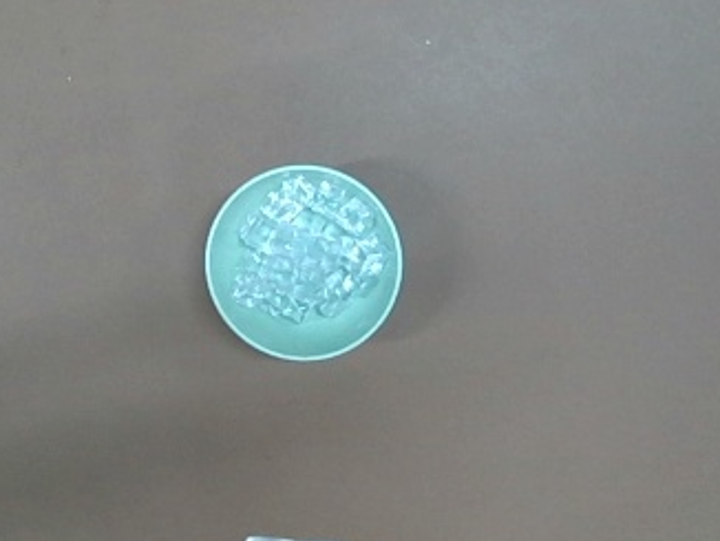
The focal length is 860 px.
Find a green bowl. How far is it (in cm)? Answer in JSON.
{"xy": [325, 336], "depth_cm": 60.7}
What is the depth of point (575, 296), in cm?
62.8
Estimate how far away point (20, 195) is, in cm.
63.8
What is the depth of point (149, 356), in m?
0.651
